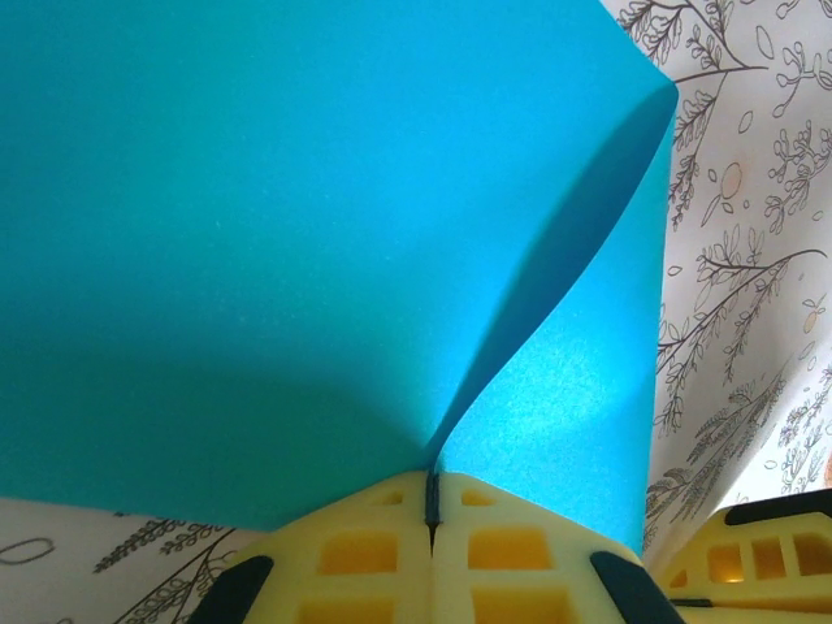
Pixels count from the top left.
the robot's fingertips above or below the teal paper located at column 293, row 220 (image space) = below
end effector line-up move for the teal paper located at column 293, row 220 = left 19mm, up 54mm
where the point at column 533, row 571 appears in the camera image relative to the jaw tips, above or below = below
